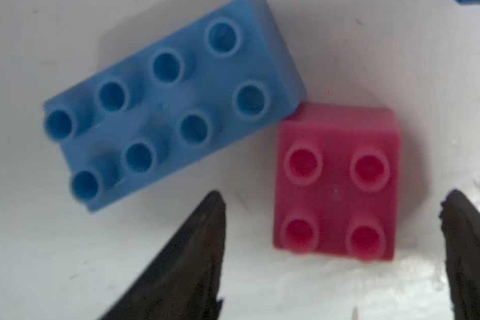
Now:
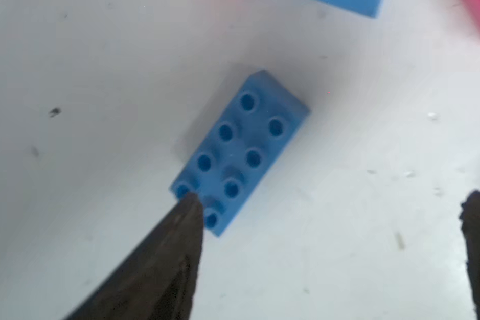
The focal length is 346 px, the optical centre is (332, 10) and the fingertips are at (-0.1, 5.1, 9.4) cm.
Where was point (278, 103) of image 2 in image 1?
[268, 62]
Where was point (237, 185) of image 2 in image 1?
[151, 155]
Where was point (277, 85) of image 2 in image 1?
[276, 33]
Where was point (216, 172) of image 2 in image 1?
[127, 121]
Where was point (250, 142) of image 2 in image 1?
[201, 102]
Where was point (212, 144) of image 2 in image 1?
[137, 73]
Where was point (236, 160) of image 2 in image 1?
[168, 119]
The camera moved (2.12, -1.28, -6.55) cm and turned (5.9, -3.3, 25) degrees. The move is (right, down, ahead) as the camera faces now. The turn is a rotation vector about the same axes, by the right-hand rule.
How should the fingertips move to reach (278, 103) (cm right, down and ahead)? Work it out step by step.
Same point in image 1: (268, 62)
Lens distortion: small
With the camera's turn undone = (268, 62) rotated by (-5.9, 3.3, -25) degrees = (323, 116)
Parallax in x = 323 - 278 = 45 px
Pixels from centre = 323 - 332 = -9 px
Depth = (focal length * move right - pixels from centre * move ahead) / parallax = (346 * 2.12 - (-9) * (-6.55)) / 45 = (733.52 - 58.95) / 45 = 674.57 / 45 = 15.0 cm
Right of the camera: about -2.3 cm
Down from the camera: about 3.8 cm
Offset = (right, down, depth) - fingertips = (-2.3, 3.8, 15.0) - (-0.1, 5.1, 9.4) = (-2.2, -1.3, 5.6) cm
Between the fingers? no
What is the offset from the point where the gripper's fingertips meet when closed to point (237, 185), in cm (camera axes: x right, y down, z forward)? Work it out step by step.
Same point in image 1: (151, 155)
Lens distortion: small, but non-square pixels can throw off triangulation
Depth by eye: about 15.4 cm
Right of the camera: about -4.2 cm
Down from the camera: about 7.3 cm
Offset = (right, down, depth) - fingertips = (-4.2, 7.3, 15.4) - (-0.1, 5.1, 9.4) = (-4.1, 2.2, 6.0) cm
Between the fingers? no
